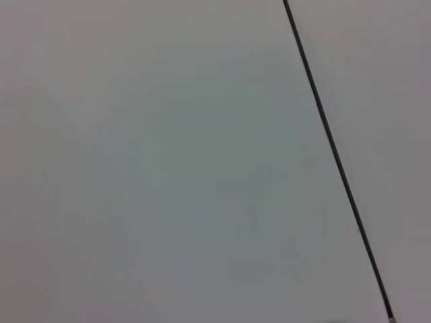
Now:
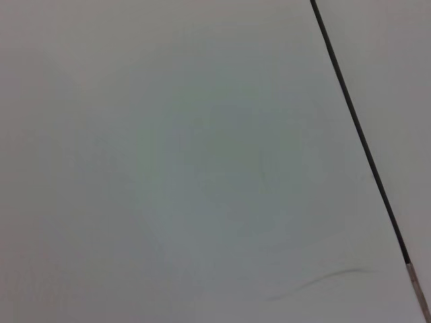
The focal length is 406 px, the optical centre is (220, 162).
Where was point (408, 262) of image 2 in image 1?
[391, 317]
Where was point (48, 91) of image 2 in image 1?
[50, 129]
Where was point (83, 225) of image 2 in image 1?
[77, 261]
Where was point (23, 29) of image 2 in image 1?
[29, 70]
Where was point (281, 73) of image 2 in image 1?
[273, 126]
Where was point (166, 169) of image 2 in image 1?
[160, 211]
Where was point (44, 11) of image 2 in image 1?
[50, 54]
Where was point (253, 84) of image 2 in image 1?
[246, 135]
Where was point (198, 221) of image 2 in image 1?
[188, 264]
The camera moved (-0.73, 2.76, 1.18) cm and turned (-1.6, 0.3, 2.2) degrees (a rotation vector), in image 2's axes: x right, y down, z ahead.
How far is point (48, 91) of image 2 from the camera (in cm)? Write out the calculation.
In image 1: (50, 129)
Lens distortion: small
With the camera's turn undone = (50, 129) rotated by (1.6, -0.3, -2.2) degrees = (46, 124)
Parallax in y = 124 - 91 = 33 px
Pixels from centre = 124 - 162 = -38 px
Depth = (focal length × move down - pixels from centre × move ahead) / parallax = (406 × 2.76 - (-38) × 1.18) / 33 = (1120.56 - (-44.84)) / 33 = 1165.4 / 33 = 35.3 cm
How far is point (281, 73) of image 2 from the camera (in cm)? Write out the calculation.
In image 1: (273, 126)
Lens distortion: small
With the camera's turn undone = (273, 126) rotated by (1.6, -0.3, -2.2) degrees = (269, 113)
Parallax in y = 113 - 73 = 40 px
Pixels from centre = 113 - 162 = -49 px
Depth = (focal length × move down - pixels from centre × move ahead) / parallax = (406 × 2.76 - (-49) × 1.18) / 40 = (1120.56 - (-57.82)) / 40 = 1178.38 / 40 = 29.5 cm
